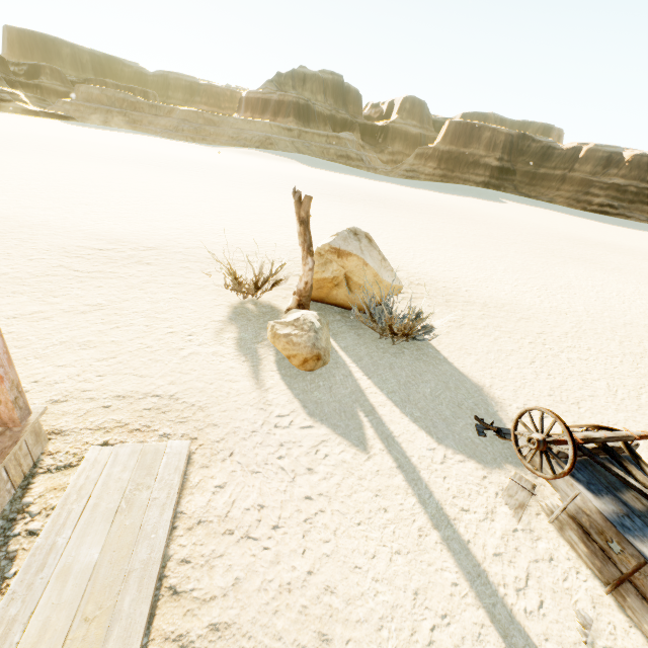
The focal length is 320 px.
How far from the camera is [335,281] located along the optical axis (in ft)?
22.8

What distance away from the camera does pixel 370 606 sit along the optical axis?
2492 mm

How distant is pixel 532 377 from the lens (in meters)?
5.93

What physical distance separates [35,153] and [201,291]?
2603 centimetres

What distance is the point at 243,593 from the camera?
2.44 metres

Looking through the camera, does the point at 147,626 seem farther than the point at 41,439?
No

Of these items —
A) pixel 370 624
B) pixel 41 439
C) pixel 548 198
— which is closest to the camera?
pixel 370 624

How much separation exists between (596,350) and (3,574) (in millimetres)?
10012

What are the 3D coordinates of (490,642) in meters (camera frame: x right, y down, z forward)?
(1.24, 2.37, 2.41)

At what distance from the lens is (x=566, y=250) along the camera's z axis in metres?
20.3

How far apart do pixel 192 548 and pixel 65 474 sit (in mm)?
1467

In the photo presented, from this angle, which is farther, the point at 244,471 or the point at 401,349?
the point at 401,349

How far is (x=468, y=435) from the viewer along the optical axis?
4.32m

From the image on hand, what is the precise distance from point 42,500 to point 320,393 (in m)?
3.05

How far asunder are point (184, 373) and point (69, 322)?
2355 millimetres

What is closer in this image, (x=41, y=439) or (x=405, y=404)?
(x=41, y=439)

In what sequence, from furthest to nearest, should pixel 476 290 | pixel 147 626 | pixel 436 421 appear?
pixel 476 290
pixel 436 421
pixel 147 626

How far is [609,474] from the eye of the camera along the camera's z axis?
3420 mm

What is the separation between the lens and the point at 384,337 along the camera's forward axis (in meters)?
6.40

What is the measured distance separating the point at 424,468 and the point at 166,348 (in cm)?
401

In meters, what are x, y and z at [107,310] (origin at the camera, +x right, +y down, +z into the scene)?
(-3.82, -0.24, 5.73)

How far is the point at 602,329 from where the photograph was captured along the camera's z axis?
871cm

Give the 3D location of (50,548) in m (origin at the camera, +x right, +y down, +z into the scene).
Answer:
(-2.10, 1.72, 2.48)
